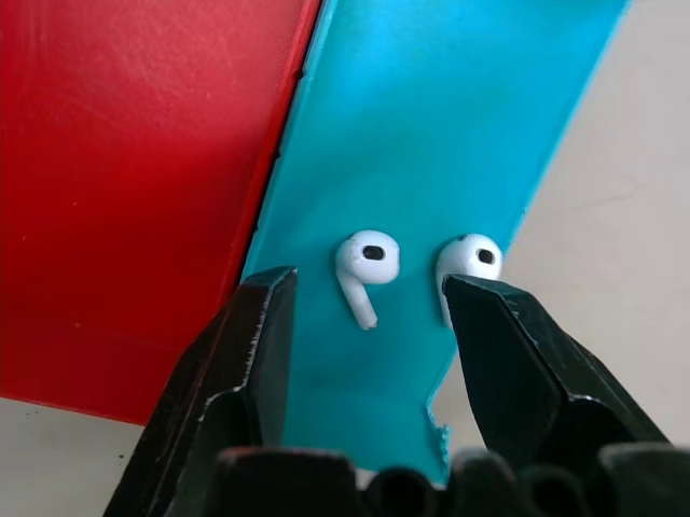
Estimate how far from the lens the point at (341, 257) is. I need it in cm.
11.4 cm

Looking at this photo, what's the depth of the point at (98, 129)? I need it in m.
0.111 m

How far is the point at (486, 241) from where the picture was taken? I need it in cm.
11.6 cm

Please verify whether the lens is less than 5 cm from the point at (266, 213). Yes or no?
no

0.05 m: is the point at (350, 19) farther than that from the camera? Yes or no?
yes

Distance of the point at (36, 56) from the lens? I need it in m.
0.105 m

